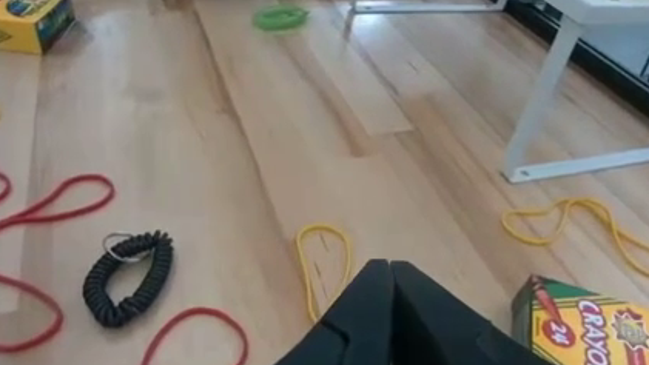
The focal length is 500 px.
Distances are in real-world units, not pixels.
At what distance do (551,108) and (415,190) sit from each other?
0.20m

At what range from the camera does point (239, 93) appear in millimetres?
414

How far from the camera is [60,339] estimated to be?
23.5 cm

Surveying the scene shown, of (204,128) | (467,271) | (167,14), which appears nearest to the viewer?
(467,271)

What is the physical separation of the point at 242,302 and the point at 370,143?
0.17 meters

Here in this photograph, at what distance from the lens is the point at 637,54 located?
271.6 cm

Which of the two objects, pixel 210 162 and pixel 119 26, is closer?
pixel 210 162

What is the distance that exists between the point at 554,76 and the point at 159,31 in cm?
35.2

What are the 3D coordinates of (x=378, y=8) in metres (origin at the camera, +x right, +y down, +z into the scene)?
(0.064, -0.205, 0.588)

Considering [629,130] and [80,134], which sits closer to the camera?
[80,134]

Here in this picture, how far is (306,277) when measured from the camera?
0.909ft

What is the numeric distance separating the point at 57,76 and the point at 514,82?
1.341ft

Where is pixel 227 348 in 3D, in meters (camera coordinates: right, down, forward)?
(-0.046, 0.080, 0.240)

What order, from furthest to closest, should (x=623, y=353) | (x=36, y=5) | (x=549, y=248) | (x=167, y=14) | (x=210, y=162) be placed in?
(x=167, y=14) → (x=36, y=5) → (x=210, y=162) → (x=549, y=248) → (x=623, y=353)

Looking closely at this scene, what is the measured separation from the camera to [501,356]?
6.2cm

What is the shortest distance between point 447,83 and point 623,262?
0.23 metres

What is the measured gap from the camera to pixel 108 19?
1.595 feet

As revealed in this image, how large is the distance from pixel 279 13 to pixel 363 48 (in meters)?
0.10

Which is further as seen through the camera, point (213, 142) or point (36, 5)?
point (36, 5)

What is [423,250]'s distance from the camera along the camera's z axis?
30.4 centimetres

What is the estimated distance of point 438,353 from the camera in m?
0.06

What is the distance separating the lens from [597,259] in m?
0.31

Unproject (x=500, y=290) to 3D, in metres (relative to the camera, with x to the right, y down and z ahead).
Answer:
(0.103, 0.063, 0.286)
